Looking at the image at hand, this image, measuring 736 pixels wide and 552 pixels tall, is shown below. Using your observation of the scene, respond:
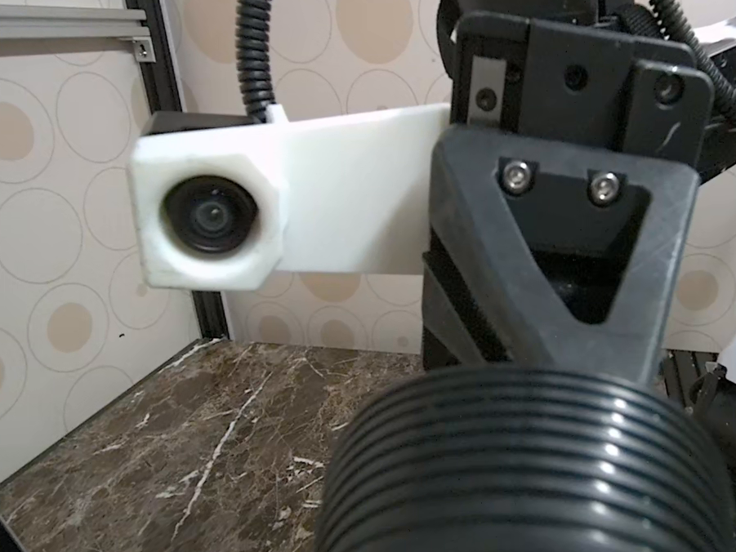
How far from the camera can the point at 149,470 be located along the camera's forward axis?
67.2 cm

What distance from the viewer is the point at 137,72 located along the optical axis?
873 mm

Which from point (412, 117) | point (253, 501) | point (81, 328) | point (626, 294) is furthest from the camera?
point (81, 328)

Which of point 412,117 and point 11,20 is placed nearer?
point 412,117

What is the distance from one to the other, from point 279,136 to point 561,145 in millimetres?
71

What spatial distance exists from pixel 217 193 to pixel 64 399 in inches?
29.11

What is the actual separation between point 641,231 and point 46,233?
792 millimetres

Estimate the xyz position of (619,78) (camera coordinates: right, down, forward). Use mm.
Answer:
(64, -48, 129)

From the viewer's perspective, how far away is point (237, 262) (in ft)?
0.50

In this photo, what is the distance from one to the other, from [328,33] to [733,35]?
590 millimetres

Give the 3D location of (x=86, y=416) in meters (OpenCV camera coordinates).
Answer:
(-0.338, 0.169, 0.820)

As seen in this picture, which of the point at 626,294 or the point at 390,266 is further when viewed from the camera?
the point at 390,266

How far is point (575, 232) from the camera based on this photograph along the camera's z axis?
124 millimetres

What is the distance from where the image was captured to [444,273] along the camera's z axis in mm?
139

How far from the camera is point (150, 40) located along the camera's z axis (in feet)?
2.78

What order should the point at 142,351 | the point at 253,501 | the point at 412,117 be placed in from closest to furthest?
the point at 412,117, the point at 253,501, the point at 142,351

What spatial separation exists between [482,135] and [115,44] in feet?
2.69

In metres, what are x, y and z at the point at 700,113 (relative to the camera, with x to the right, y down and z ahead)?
(0.082, -0.038, 0.121)

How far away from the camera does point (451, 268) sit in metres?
0.14

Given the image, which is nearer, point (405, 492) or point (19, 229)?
point (405, 492)

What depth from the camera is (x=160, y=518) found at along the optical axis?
60.3 cm

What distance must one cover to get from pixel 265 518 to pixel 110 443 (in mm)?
248

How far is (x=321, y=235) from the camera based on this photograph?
0.517 ft
